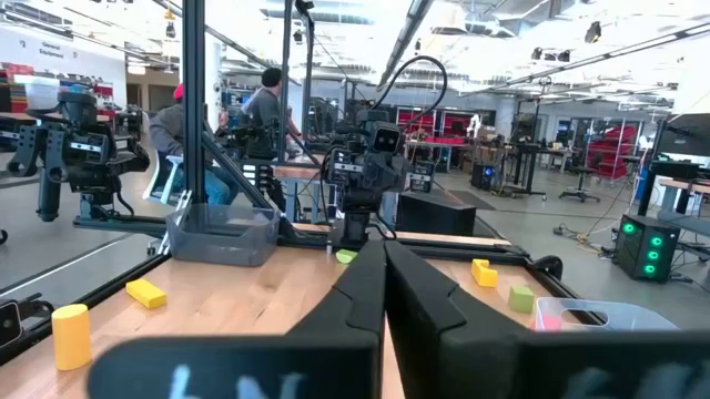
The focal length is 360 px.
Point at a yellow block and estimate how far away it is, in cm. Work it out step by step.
Pixel: (70, 316)
Endpoints: (69, 304), (73, 368)
Span in pixels = sqrt((73 - 69)^2 + (368 - 304)^2) = 64 px
True span: about 6.8 cm
Depth = focal length * true span / span in pixels = 360 * 6.8 / 64 = 38.2 cm
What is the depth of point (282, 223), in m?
0.830
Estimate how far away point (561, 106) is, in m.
5.315
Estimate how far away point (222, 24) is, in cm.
454.0
